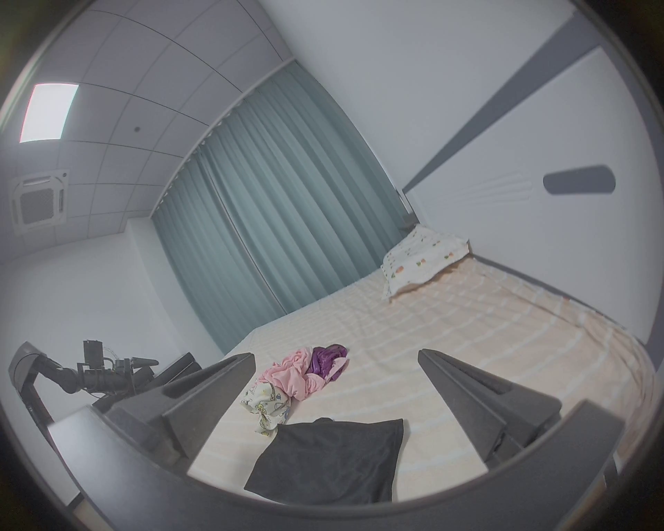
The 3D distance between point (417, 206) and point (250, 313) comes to 2.23m.
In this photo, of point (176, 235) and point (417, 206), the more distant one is point (176, 235).
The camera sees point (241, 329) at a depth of 2.32m.
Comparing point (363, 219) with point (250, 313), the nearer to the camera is point (363, 219).
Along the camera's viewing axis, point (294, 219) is 1.80m out.
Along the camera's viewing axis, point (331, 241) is 1.79m out.
